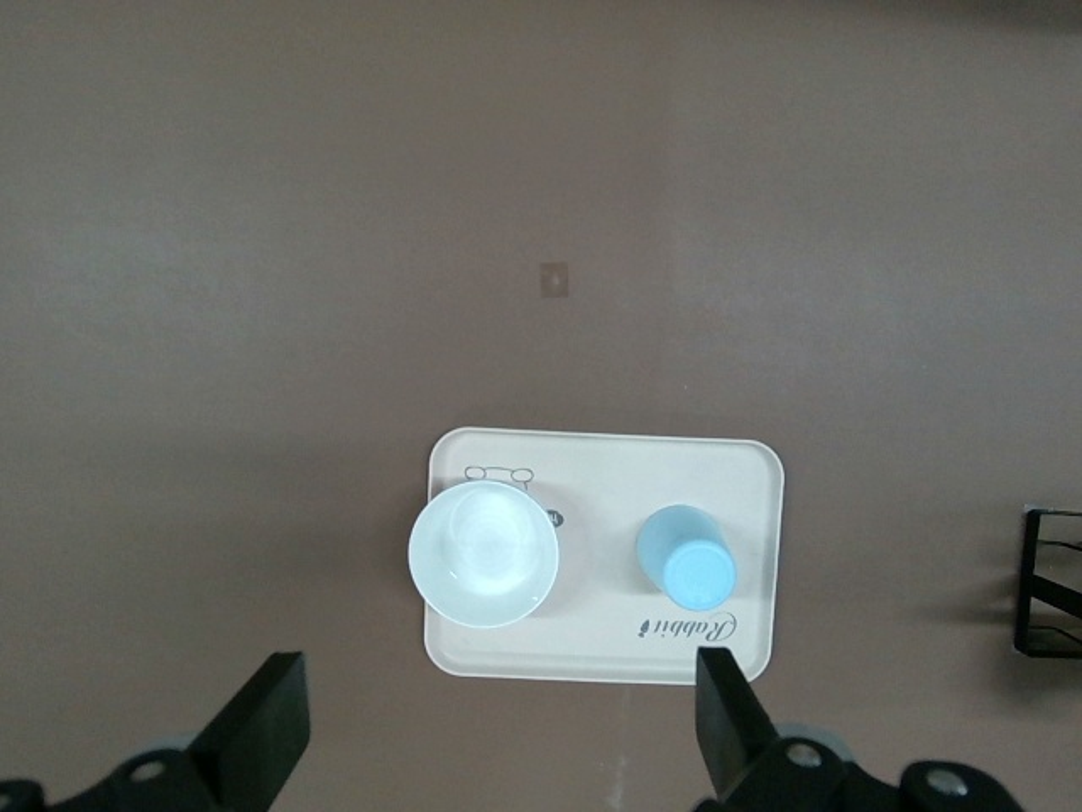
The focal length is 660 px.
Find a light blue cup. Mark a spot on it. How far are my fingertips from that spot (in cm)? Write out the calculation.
Where the fingertips would meet: pixel (505, 661), depth: about 16.4 cm
Light blue cup: pixel (685, 557), depth: about 49.4 cm
Ahead = object depth - fingertip depth = 49.4 - 16.4 = 33.0 cm
Right of the fingertips: about 11.5 cm
Down from the fingertips: about 4.6 cm
Total distance = sqrt(ahead^2 + right^2 + down^2) = sqrt(33.0^2 + 11.5^2 + 4.6^2) = 35.2 cm
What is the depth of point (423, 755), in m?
0.593
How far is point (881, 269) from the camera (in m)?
0.561
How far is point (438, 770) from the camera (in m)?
0.594
